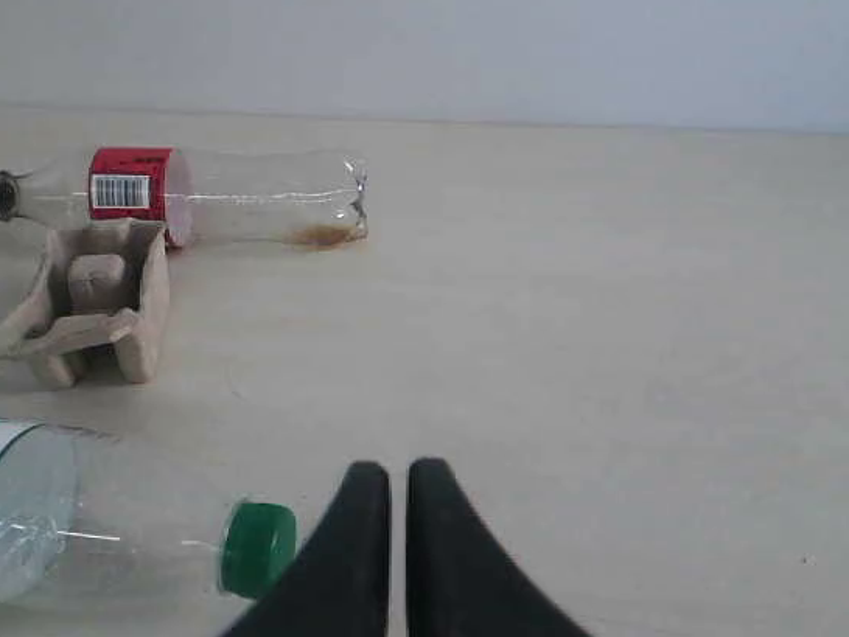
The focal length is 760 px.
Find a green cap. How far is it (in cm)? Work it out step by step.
Position in the image: (258, 549)
Endpoints: (246, 598), (270, 504)
Span in the image = √((270 − 246)² + (598 − 504)²) = 97 px
Real span ≈ 3.2 cm
Distance = focal length × real span / span in the image = 760 × 3.2 / 97 = 25.1 cm
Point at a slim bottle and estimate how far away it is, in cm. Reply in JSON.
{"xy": [220, 198], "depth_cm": 49.2}
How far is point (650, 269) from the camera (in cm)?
48.0
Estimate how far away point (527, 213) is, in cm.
53.6
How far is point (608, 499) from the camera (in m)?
0.333
